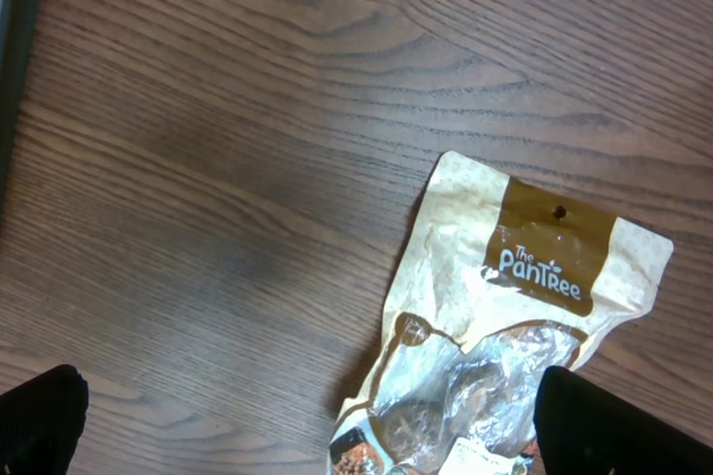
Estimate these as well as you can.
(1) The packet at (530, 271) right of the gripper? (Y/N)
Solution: Y.
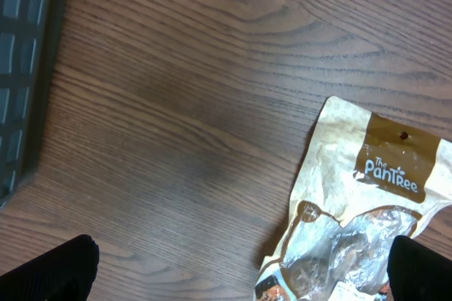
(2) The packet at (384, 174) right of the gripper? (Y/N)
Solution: Y.
